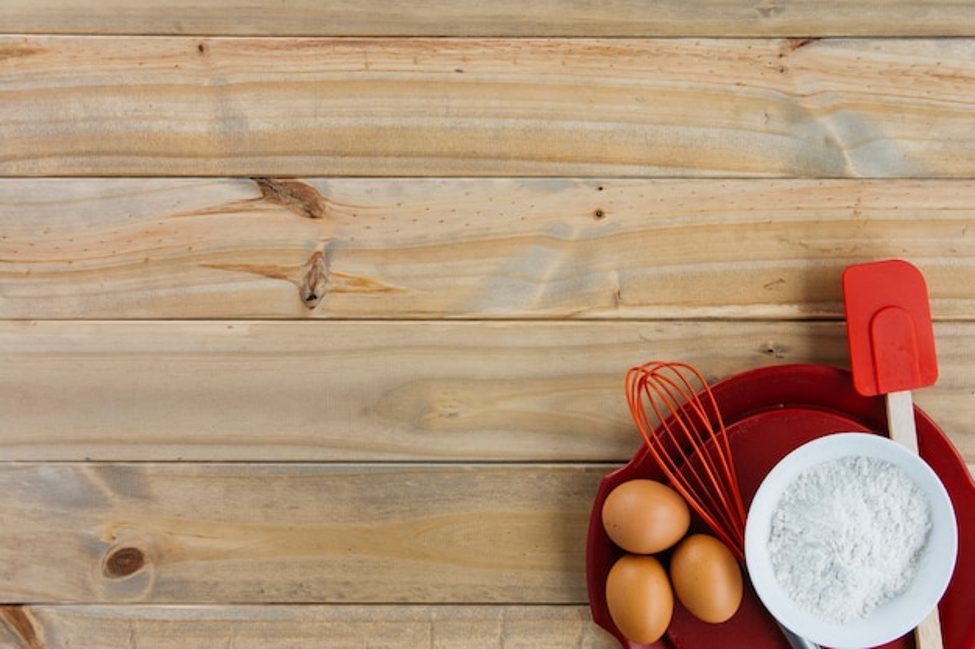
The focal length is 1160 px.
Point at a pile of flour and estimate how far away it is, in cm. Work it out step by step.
Position in the image: (848, 537)
Endpoints: (796, 603), (901, 469)
Apparent size = sqrt((901 - 796)^2 + (603 - 469)^2) = 170 px
True size: about 10.8 cm
Distance from the camera = focal length * true size / apparent size = 1160 * 10.8 / 170 = 73.7 cm
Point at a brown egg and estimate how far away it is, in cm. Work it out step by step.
Position in the image: (645, 515)
Endpoints: (603, 512), (689, 520)
Apparent size = sqrt((689 - 603)^2 + (520 - 512)^2) = 86 px
True size: about 5.6 cm
Distance from the camera = focal length * true size / apparent size = 1160 * 5.6 / 86 = 75.5 cm
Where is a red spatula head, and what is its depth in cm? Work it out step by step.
Position in the image: (888, 327)
Endpoints: (879, 262), (899, 391)
Apparent size = sqrt((899 - 879)^2 + (391 - 262)^2) = 131 px
True size: about 8.8 cm
Distance from the camera = focal length * true size / apparent size = 1160 * 8.8 / 131 = 77.9 cm
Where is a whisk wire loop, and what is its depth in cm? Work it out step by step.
Position in the image: (689, 444)
Endpoints: (650, 363), (743, 556)
Apparent size = sqrt((743 - 650)^2 + (556 - 363)^2) = 214 px
True size: about 14.7 cm
Distance from the camera = focal length * true size / apparent size = 1160 * 14.7 / 214 = 79.7 cm
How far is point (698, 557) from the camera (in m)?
0.748
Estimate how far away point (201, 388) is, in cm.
85.0
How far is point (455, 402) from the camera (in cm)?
84.6
